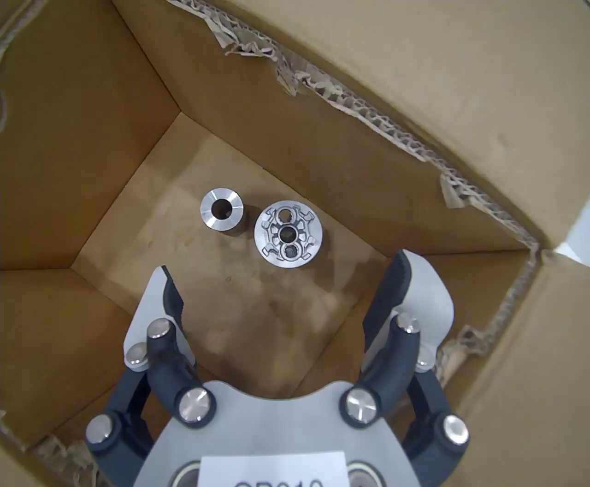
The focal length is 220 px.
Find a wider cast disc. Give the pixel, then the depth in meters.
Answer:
[289, 235], 0.188 meters

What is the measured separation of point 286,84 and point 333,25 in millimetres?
32

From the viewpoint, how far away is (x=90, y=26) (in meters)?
0.13

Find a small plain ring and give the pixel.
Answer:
(222, 209)

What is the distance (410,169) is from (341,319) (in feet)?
0.59

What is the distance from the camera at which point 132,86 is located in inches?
7.22

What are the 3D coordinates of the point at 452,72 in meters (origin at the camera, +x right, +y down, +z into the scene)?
(0.071, -0.072, 0.086)

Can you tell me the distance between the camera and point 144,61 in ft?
0.58

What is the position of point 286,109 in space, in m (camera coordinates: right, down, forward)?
(0.000, -0.079, 0.129)

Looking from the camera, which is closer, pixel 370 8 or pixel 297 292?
pixel 370 8

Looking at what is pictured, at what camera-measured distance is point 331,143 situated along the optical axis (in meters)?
0.13

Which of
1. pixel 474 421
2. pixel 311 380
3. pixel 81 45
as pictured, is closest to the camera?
pixel 474 421

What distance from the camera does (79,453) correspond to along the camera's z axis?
0.339 feet

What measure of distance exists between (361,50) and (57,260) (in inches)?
12.42

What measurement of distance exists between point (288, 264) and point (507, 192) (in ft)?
0.47

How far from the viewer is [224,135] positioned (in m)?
0.24

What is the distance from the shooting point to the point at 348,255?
246 millimetres

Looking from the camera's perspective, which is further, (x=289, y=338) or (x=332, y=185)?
(x=289, y=338)

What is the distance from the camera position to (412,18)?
0.279ft
